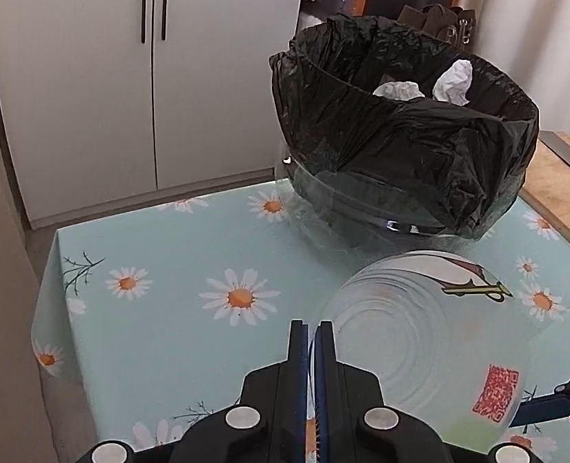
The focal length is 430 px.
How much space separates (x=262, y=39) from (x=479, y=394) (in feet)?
4.62

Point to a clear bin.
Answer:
(378, 222)

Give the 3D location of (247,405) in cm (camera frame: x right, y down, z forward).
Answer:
(-0.8, 3.7, 8.6)

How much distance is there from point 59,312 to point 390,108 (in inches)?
16.39

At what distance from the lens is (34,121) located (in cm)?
113.0

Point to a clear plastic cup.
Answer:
(419, 353)

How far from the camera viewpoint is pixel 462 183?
28.5cm

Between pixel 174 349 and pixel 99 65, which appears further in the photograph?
pixel 99 65

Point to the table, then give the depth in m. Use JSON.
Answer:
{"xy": [171, 263], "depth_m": 0.388}

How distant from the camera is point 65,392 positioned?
96.4cm

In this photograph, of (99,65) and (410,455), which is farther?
(99,65)

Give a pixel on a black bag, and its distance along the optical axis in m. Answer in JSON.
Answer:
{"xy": [406, 125], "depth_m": 0.276}

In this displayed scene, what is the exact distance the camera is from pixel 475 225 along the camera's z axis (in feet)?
1.09

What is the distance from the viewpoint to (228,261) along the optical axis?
0.40 meters

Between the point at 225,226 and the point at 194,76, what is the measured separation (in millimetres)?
1037

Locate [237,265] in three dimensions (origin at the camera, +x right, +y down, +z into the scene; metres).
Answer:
(-0.044, 0.032, 0.398)

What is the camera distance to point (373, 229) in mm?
360

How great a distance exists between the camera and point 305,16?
1342 mm

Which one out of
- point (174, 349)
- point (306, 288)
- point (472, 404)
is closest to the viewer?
point (472, 404)

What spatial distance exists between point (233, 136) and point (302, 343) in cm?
151.1

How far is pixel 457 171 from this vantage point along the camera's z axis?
0.907 ft
